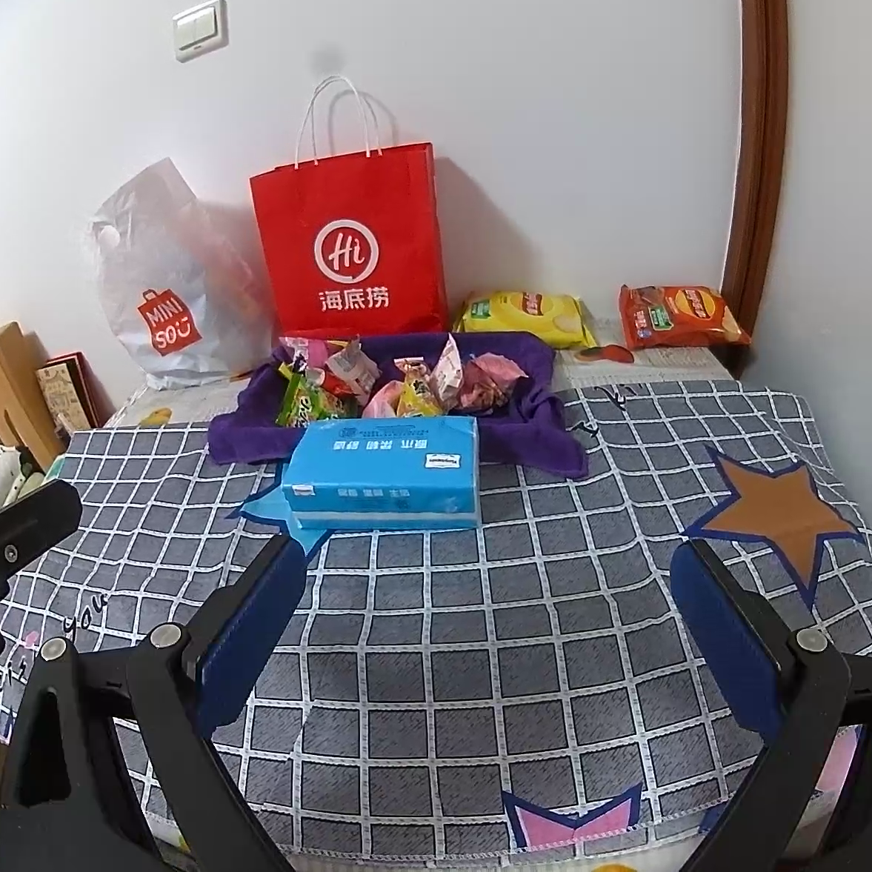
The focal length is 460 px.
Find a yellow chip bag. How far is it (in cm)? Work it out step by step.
Position in the image: (552, 318)
Edge pixels: (462, 314), (584, 323)
Apparent span = √((584 - 462)² + (323 - 314)²) = 122 px
Real span ≈ 16.7 cm
Distance from the camera = focal length · real span / apparent span = 460 · 16.7 / 122 = 63.0 cm
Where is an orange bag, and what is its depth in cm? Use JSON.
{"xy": [655, 315], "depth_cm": 61.4}
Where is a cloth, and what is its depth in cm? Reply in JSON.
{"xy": [527, 432], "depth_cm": 41.1}
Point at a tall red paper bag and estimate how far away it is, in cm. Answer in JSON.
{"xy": [350, 228], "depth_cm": 50.2}
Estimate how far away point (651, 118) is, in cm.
51.7
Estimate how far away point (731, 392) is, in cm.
50.6
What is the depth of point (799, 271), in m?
0.52
